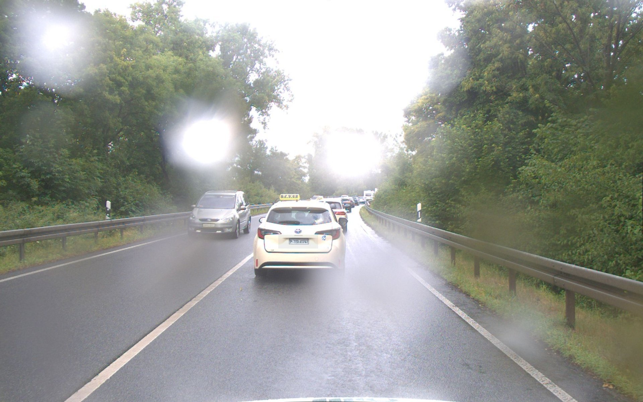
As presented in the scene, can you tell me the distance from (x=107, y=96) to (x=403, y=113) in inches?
560

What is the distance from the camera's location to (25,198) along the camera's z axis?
1956 centimetres

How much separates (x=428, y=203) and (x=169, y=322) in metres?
13.9

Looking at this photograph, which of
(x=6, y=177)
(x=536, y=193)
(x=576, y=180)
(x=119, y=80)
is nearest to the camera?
(x=576, y=180)

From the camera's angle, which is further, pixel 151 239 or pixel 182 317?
pixel 151 239

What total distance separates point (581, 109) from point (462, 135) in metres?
4.71

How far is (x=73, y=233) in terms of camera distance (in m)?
14.5

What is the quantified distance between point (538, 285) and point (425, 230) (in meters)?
5.71

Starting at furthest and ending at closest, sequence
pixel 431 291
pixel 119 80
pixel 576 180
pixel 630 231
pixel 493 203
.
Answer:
pixel 119 80 > pixel 493 203 > pixel 576 180 > pixel 431 291 > pixel 630 231

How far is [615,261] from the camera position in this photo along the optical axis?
329 inches

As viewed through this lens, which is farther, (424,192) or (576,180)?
(424,192)

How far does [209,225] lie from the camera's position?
65.4 ft

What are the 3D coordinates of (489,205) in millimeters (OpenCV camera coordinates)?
(4424, 213, 14667)

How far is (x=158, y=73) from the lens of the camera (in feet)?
85.4

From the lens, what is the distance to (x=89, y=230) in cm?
1581

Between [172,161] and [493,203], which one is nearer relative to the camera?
[493,203]

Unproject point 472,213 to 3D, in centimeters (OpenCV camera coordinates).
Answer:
(403, 41, 1498)

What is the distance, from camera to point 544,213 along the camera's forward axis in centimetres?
1073

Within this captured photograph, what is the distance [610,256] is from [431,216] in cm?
1066

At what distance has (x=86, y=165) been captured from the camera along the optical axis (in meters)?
21.3

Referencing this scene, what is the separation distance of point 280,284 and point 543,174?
20.6 ft

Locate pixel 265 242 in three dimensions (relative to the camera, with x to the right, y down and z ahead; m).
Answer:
(-1.07, 0.75, 9.50)

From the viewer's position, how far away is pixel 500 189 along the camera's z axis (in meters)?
17.7
